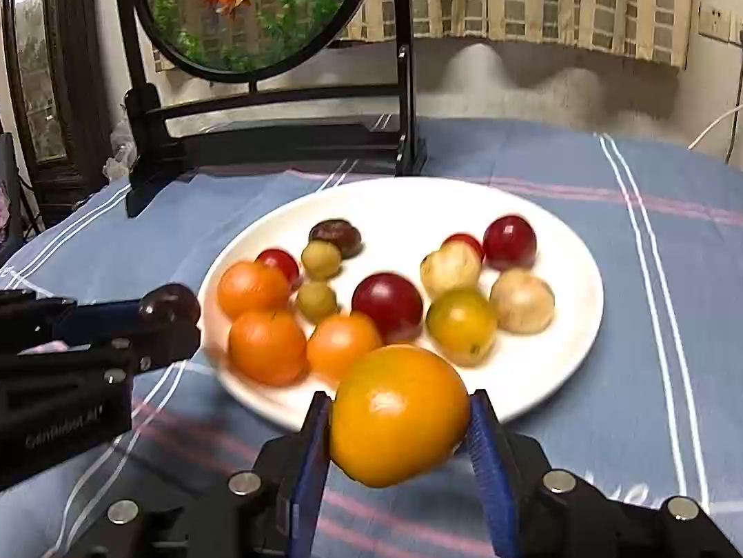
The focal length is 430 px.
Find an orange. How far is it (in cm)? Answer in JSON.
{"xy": [399, 413], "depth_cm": 10.3}
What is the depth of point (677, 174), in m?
0.390
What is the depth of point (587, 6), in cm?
62.4
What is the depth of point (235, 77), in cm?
39.5
